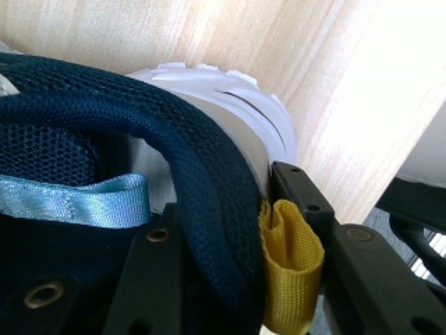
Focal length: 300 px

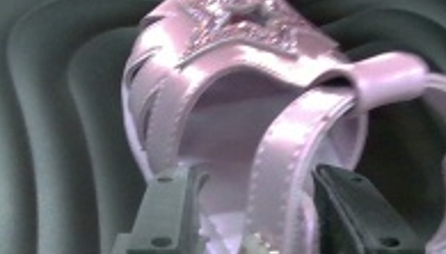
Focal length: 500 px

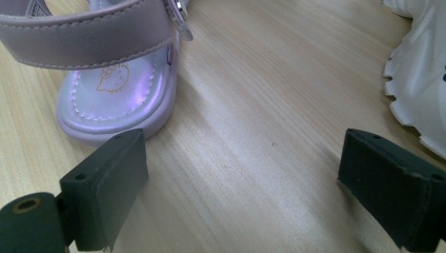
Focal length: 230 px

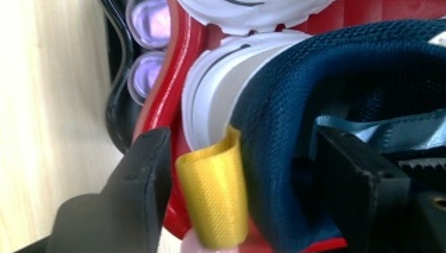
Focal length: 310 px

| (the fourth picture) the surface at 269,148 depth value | 9.5 cm. |
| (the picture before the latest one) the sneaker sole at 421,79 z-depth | 10.2 cm. |
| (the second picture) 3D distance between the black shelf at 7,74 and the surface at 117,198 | 7.6 cm. |
